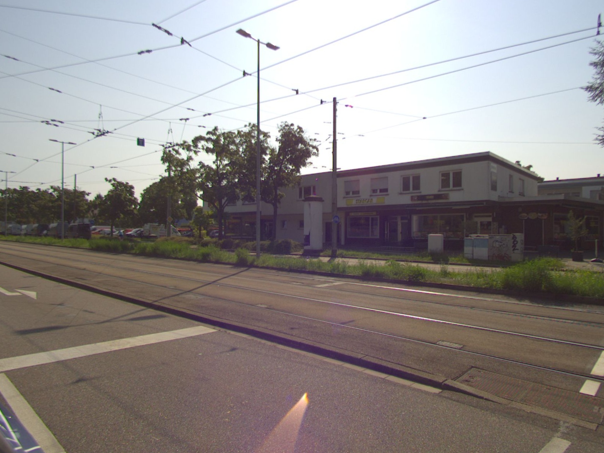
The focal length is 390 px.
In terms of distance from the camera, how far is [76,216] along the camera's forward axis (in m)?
70.8

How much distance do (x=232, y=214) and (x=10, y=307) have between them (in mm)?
38805

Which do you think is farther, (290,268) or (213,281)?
(290,268)

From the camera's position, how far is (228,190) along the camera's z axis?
39.7 m

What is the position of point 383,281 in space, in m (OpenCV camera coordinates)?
(2.56, 1.66, 12.05)

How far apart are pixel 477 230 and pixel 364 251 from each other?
9422 millimetres

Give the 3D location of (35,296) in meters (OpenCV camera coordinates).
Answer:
(-6.57, 1.69, 9.60)

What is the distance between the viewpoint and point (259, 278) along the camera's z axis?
13.2m

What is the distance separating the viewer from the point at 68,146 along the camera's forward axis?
3931 cm

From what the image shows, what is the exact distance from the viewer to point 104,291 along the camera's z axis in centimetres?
998

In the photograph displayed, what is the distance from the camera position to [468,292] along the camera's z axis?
33.4 ft

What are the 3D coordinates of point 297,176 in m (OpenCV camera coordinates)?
(-0.38, -4.47, 35.45)

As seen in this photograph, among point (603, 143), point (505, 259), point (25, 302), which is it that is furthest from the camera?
point (603, 143)

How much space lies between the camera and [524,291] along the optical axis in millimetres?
9472

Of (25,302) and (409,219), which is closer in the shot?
(25,302)

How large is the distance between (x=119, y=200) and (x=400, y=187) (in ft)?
130

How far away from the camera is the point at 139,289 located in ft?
35.1

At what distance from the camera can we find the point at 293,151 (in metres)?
31.8

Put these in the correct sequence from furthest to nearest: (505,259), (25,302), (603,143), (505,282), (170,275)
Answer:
(603,143) → (505,259) → (170,275) → (505,282) → (25,302)

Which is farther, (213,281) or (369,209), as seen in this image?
(369,209)

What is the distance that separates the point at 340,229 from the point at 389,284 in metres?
25.9

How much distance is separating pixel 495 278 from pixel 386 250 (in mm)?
20491

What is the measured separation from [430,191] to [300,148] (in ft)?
36.0
